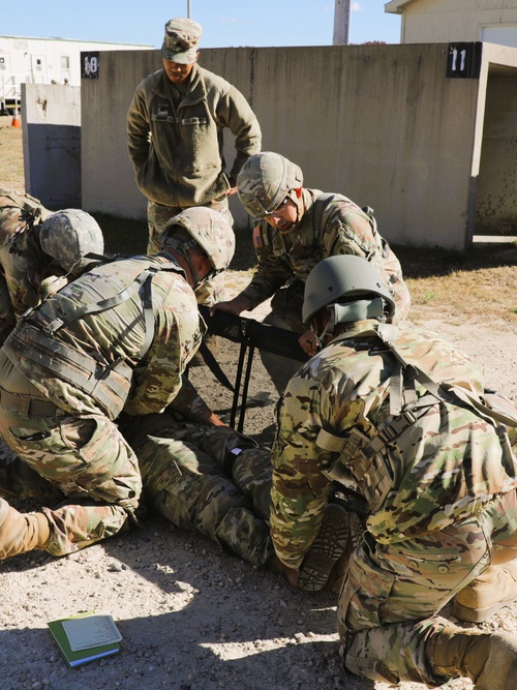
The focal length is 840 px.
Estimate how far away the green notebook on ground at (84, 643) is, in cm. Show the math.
Edges: (57, 646), (117, 626)
True size ≈ 21.3 cm
Size in the image = √((117 − 57)² + (646 − 626)²) = 63 px
Distance = focal length × true size ÷ size in the image = 840 × 21.3 ÷ 63 = 284.0 cm
